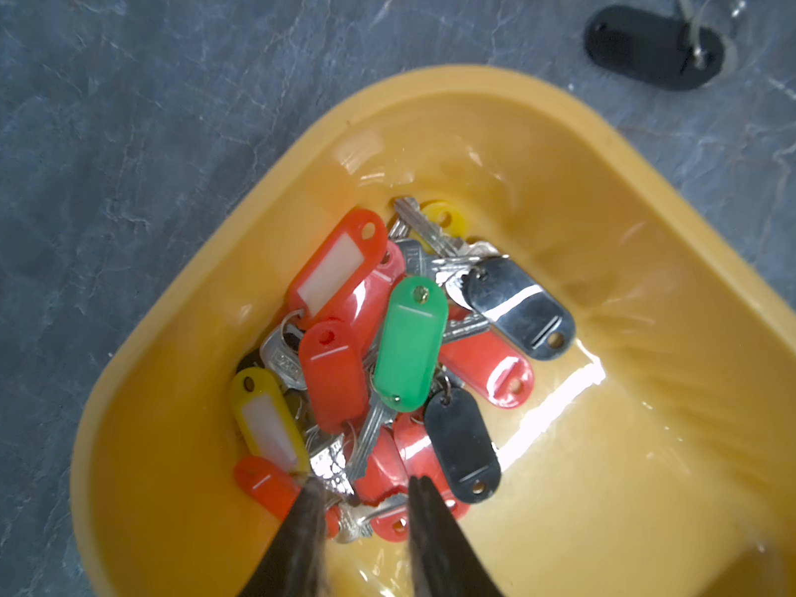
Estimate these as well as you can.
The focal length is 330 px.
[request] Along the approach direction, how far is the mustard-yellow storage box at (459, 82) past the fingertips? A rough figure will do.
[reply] Roughly 0.02 metres
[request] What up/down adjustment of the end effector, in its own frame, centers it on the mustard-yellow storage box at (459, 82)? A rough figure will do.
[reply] 0.10 metres up
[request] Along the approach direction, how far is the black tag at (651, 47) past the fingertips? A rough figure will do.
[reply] Roughly 0.09 metres
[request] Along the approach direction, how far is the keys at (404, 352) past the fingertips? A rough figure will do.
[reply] Roughly 0.04 metres
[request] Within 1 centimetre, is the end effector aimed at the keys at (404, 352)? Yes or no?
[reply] No
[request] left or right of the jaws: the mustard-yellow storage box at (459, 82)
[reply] Right
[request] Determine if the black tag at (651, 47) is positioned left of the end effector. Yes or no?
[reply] No
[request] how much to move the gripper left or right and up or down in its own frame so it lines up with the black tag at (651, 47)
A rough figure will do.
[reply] 0.11 metres right, then 0.11 metres up
